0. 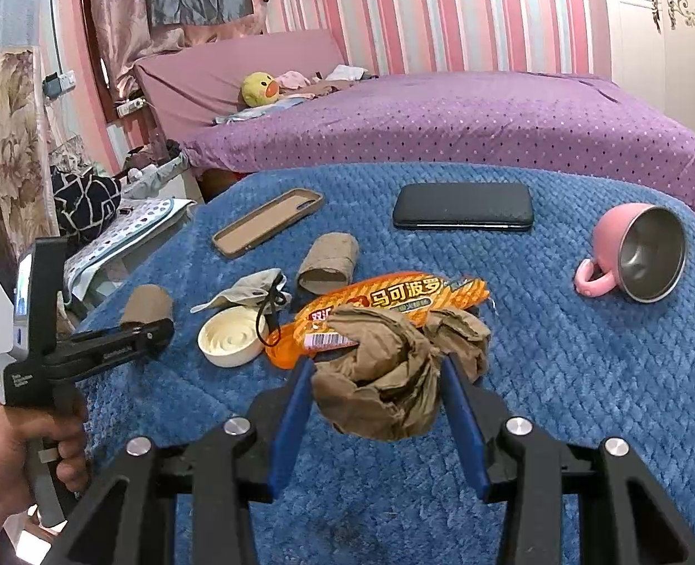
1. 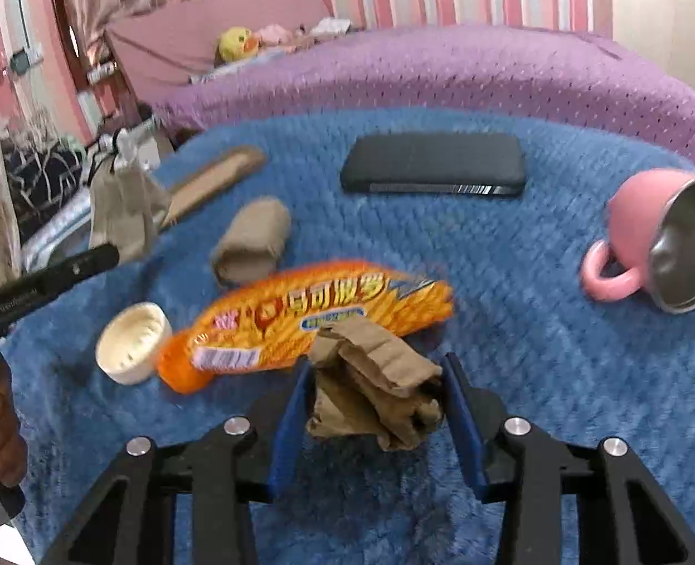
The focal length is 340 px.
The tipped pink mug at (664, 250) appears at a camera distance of 4.8 inches.
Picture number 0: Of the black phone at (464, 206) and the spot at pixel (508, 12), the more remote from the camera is the spot at pixel (508, 12).
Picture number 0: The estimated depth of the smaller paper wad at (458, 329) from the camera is 7.5 inches.
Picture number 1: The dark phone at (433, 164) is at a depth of 10.2 inches.
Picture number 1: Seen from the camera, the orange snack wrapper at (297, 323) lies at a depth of 6.5 inches.
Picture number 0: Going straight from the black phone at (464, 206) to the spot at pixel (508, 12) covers 106.2 inches.
